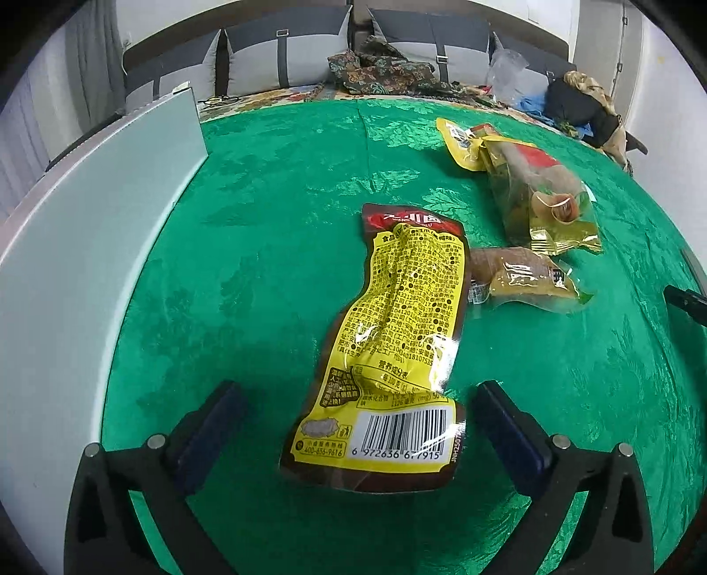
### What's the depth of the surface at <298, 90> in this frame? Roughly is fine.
Around 790 mm

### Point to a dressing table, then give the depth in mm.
Can't see any dressing table

